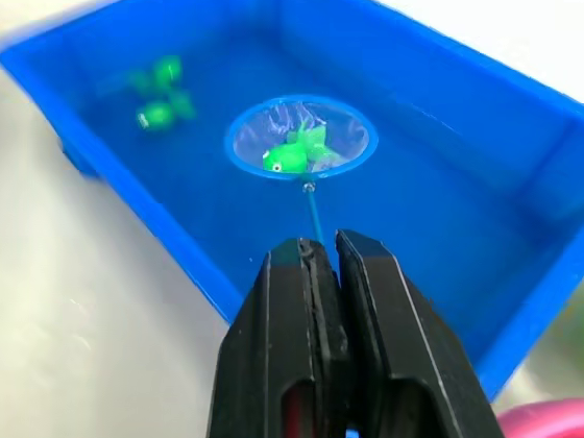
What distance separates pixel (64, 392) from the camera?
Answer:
Close to 20.8 cm.
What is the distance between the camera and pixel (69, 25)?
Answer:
It's roughly 25.6 cm from the lens.
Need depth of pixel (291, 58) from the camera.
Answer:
The depth is 32.3 cm.
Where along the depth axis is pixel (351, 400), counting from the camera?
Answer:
Depth: 6.2 cm.
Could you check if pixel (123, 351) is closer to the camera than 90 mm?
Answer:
No.
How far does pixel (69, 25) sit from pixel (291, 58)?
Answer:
It's about 15.6 cm.
